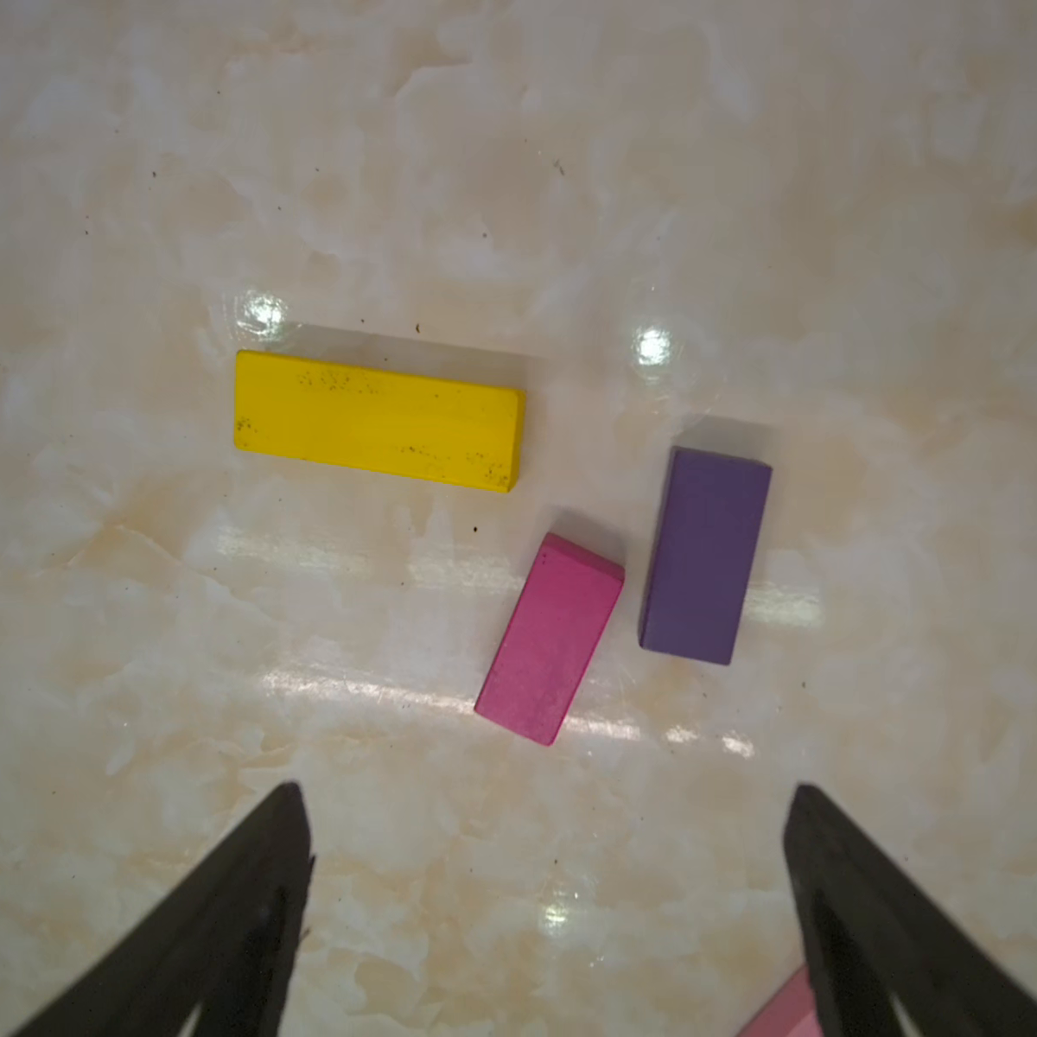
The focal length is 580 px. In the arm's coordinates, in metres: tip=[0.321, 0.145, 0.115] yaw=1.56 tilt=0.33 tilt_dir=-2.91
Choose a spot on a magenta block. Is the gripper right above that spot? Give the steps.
Magenta block: pixel (573, 585)
Where the gripper would land: (588, 627)
Offset right in the picture ≈ -0.005 m
Offset up in the picture ≈ 0.013 m
Picture right, in the arm's axes = (cos(yaw), sin(yaw)) = (cos(1.56), sin(1.56)) = (0.011, 1.000)
Picture up, in the arm's axes = (-sin(yaw), cos(yaw)) = (-1.000, 0.011)
Move = offset right × picture right + offset up × picture up = -0.005 × (0.011, 1.000) + 0.013 × (-1.000, 0.011) = (-0.013, -0.005) m
Goal = tip + move = (0.321, 0.145) + (-0.013, -0.005) = (0.308, 0.140) m
Length of the move = √((-0.013)² + (-0.005)²) = 0.014 m
Lined up (within 0.02 m)? 0.014 < 0.02, so yes
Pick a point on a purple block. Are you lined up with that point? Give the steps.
Purple block: pixel (717, 487)
Where the gripper would land: (588, 627)
Offset right in the picture ≈ 0.039 m
Offset up in the picture ≈ 0.043 m
Picture right, in the arm's axes = (cos(yaw), sin(yaw)) = (cos(1.56), sin(1.56)) = (0.011, 1.000)
Picture up, in the arm's axes = (-sin(yaw), cos(yaw)) = (-1.000, 0.011)
Move = offset right × picture right + offset up × picture up = 0.039 × (0.011, 1.000) + 0.043 × (-1.000, 0.011) = (-0.043, 0.039) m
Goal = tip + move = (0.321, 0.145) + (-0.043, 0.039) = (0.278, 0.184) m
Length of the move = √((-0.043)² + 0.039²) = 0.058 m
Lined up (within 0.02 m)? 0.058 ≥ 0.02, so no
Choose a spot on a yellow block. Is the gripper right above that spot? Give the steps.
Yellow block: pixel (389, 423)
Where the gripper would land: (588, 627)
Offset right in the picture ≈ -0.065 m
Offset up in the picture ≈ 0.060 m
Picture right, in the arm's axes = (cos(yaw), sin(yaw)) = (cos(1.56), sin(1.56)) = (0.011, 1.000)
Picture up, in the arm's axes = (-sin(yaw), cos(yaw)) = (-1.000, 0.011)
Move = offset right × picture right + offset up × picture up = -0.065 × (0.011, 1.000) + 0.060 × (-1.000, 0.011) = (-0.061, -0.064) m
Goal = tip + move = (0.321, 0.145) + (-0.061, -0.064) = (0.260, 0.081) m
Length of the move = √((-0.061)² + (-0.064)²) = 0.088 m
Lined up (within 0.02 m)? 0.088 ≥ 0.02, so no
